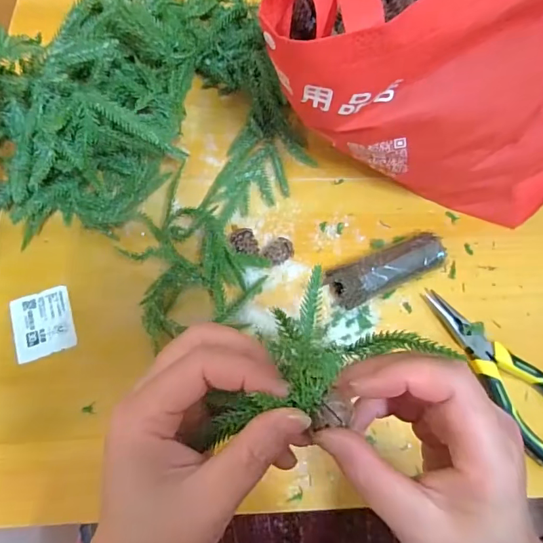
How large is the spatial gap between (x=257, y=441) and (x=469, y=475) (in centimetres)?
8.2

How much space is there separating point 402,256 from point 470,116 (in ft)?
0.42

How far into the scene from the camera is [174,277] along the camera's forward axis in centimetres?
40.1

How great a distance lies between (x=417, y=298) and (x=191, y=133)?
0.948 ft

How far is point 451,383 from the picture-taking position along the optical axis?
0.570ft

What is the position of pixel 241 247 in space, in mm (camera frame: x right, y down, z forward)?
(-27, -22, 416)

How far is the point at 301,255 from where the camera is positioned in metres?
0.43

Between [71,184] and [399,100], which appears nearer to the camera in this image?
[399,100]

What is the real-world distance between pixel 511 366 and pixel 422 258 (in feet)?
0.39

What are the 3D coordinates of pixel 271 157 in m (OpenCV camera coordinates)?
(0.001, -0.120, 0.472)

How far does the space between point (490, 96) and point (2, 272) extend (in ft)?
1.47

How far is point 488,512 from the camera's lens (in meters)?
0.17

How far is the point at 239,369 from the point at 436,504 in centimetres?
9.7

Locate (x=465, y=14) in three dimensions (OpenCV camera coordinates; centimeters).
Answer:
(12.6, -16.7, 28.4)

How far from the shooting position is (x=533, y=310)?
42.0 cm

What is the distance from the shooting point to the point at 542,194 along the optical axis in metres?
0.44

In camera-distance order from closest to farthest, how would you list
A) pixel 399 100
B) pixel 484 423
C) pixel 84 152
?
1. pixel 484 423
2. pixel 399 100
3. pixel 84 152

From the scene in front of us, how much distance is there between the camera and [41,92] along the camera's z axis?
0.36 metres

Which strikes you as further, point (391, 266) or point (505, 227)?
point (505, 227)

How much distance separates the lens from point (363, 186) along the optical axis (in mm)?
464

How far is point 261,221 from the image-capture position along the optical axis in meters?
0.44

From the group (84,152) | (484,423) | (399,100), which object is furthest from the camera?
(84,152)
